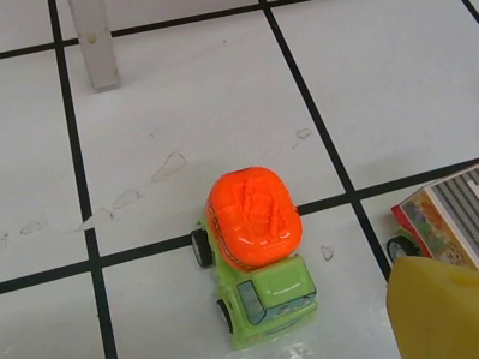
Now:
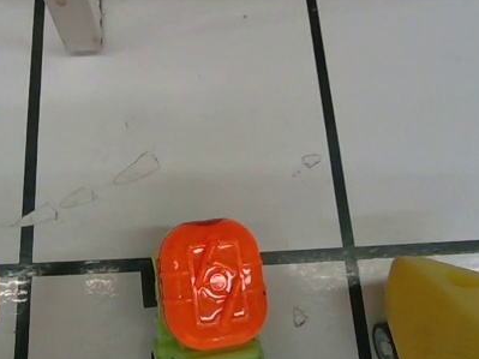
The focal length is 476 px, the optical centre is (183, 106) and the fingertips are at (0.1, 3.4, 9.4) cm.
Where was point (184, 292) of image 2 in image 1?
[237, 220]
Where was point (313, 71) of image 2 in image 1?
[287, 69]
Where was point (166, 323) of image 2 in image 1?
[227, 253]
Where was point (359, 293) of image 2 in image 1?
[368, 224]
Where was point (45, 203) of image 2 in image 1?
[100, 208]
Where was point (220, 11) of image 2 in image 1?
[205, 40]
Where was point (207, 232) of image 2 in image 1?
[243, 174]
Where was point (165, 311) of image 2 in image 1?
[225, 241]
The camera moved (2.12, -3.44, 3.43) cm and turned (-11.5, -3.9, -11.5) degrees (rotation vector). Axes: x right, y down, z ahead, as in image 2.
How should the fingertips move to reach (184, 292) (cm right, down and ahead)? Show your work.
Same point in image 1: (237, 220)
Lens distortion: small
Without the rotation = (237, 220) rotated by (11.5, 3.9, 11.5) degrees = (254, 135)
Shift in y = 135 − 292 = -157 px
Pixels from centre = 135 − 106 = 29 px
Depth = (focal length × move down − pixels from centre × move ahead) / shift = (476 × (-3.44) − 29 × 3.43) / (-157) = (-1637.44 − 99.47) / (-157) = -1736.91 / (-157) = 11.1 cm
Right of the camera = (x − centre x) × depth / focal length = (184 − 183) × 11.1 / 476 = 0.0 cm
Down from the camera = (y − centre y) × depth / focal length = (292 − 106) × 11.1 / 476 = 4.3 cm
Offset = (right, down, depth) − fingertips = (0.0, 4.3, 11.1) − (0.1, 3.4, 9.4) = (-0.1, 0.9, 1.7) cm
If I closed now, would that point be between the fingertips? maybe
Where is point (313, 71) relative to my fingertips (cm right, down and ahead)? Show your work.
Same point in image 1: (287, 69)
Lens distortion: small
Without the rotation = (287, 69) rotated by (11.5, 3.9, 11.5) degrees = (341, -5)
Shift in y = -5 − 71 = -76 px
Pixels from centre = -5 − 106 = -111 px
Depth = (focal length × move down − pixels from centre × move ahead) / shift = (476 × (-3.44) − (-111) × 3.43) / (-76) = (-1637.44 − (-380.73)) / (-76) = -1256.71 / (-76) = 16.5 cm
Right of the camera = (x − centre x) × depth / focal length = (313 − 183) × 16.5 / 476 = 4.5 cm
Down from the camera = (y − centre y) × depth / focal length = (71 − 106) × 16.5 / 476 = -1.2 cm
Offset = (right, down, depth) − fingertips = (4.5, -1.2, 16.5) − (0.1, 3.4, 9.4) = (4.4, -4.6, 7.1) cm
If I closed now, would that point be between the fingertips? no
